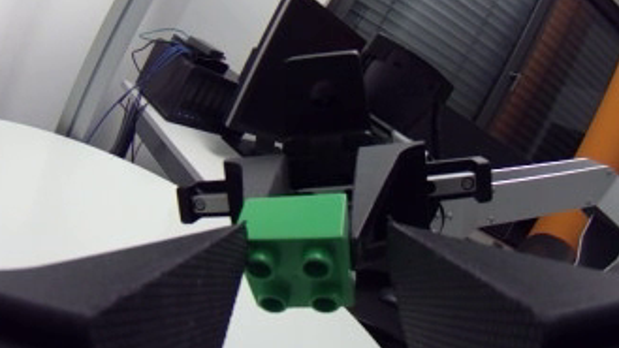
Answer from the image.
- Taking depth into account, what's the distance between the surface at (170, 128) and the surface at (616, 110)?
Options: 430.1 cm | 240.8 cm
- 240.8 cm
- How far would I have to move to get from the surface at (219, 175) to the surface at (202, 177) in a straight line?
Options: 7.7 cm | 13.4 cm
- 7.7 cm
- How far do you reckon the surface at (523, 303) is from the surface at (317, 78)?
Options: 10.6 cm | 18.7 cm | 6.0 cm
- 18.7 cm
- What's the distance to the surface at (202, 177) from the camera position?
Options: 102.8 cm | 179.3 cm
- 102.8 cm
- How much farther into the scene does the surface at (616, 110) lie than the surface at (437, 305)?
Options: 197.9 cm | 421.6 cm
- 197.9 cm
